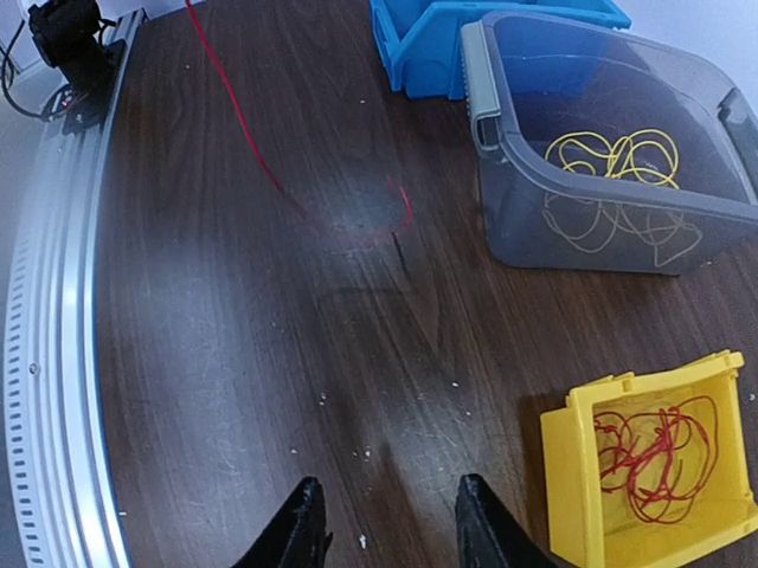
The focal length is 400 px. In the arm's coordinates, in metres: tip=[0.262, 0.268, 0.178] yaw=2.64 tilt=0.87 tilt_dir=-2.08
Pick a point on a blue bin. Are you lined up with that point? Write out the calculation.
Blue bin: at (417, 32)
Going straight down, the gripper lands at: (390, 476)
Gap right in the image ≈ 0.028 m
Gap up in the image ≈ 0.323 m
Image right, in the arm's axes = (cos(yaw), sin(yaw)) = (cos(2.64), sin(2.64)) = (-0.877, 0.481)
Image up, in the arm's axes = (-sin(yaw), cos(yaw)) = (-0.481, -0.877)
Move = gap right * image right + gap up * image up = 0.028 * (-0.877, 0.481) + 0.323 * (-0.481, -0.877) = (-0.180, -0.270) m
Target = tip + move = (0.262, 0.268) + (-0.180, -0.270) = (0.082, -0.002) m
Distance to move = sqrt((-0.180)^2 + (-0.270)^2) = 0.324 m
Lined up (within 0.02 m)? 0.324 >= 0.02, so no
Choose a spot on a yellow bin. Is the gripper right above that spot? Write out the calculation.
Yellow bin: at (596, 529)
Going straight down, the gripper lands at: (390, 476)
Gap right in the image ≈ 0.105 m
Gap up in the image ≈ -0.037 m
Image right, in the arm's axes = (cos(yaw), sin(yaw)) = (cos(2.64), sin(2.64)) = (-0.877, 0.481)
Image up, in the arm's axes = (-sin(yaw), cos(yaw)) = (-0.481, -0.877)
Move = gap right * image right + gap up * image up = 0.105 * (-0.877, 0.481) + (-0.037) * (-0.481, -0.877) = (-0.074, 0.083) m
Target = tip + move = (0.262, 0.268) + (-0.074, 0.083) = (0.188, 0.351) m
Distance to move = sqrt((-0.074)^2 + 0.083^2) = 0.111 m
Lined up (within 0.02 m)? 0.111 >= 0.02, so no
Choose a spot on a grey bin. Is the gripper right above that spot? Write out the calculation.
Grey bin: at (548, 77)
Going straight down, the gripper lands at: (390, 476)
Gap right in the image ≈ 0.135 m
Gap up in the image ≈ 0.282 m
Image right, in the arm's axes = (cos(yaw), sin(yaw)) = (cos(2.64), sin(2.64)) = (-0.877, 0.481)
Image up, in the arm's axes = (-sin(yaw), cos(yaw)) = (-0.481, -0.877)
Move = gap right * image right + gap up * image up = 0.135 * (-0.877, 0.481) + 0.282 * (-0.481, -0.877) = (-0.254, -0.182) m
Target = tip + move = (0.262, 0.268) + (-0.254, -0.182) = (0.008, 0.086) m
Distance to move = sqrt((-0.254)^2 + (-0.182)^2) = 0.312 m
Lined up (within 0.02 m)? 0.312 >= 0.02, so no
